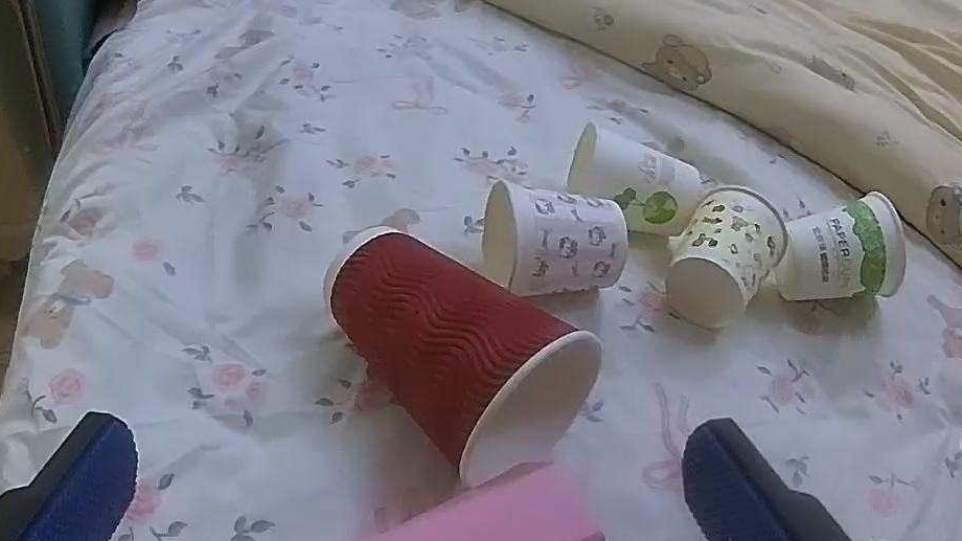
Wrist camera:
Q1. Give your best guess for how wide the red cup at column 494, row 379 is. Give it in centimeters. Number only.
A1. 7.0

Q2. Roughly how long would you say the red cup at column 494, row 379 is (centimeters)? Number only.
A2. 13.4

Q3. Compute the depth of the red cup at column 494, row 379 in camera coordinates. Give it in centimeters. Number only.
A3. 24.4

